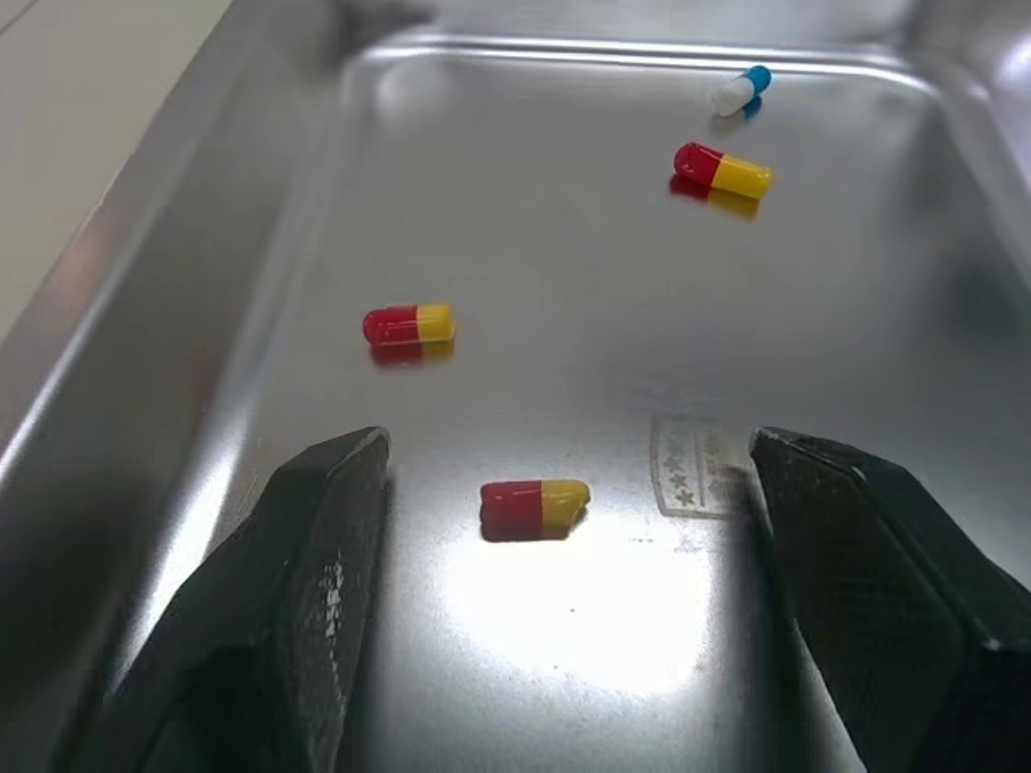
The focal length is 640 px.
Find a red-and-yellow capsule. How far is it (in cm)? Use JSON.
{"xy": [427, 322], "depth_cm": 12.0}
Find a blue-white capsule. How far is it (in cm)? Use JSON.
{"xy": [749, 84], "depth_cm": 16.3}
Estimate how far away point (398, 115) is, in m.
0.172
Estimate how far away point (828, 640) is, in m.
0.082
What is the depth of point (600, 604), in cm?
9.6
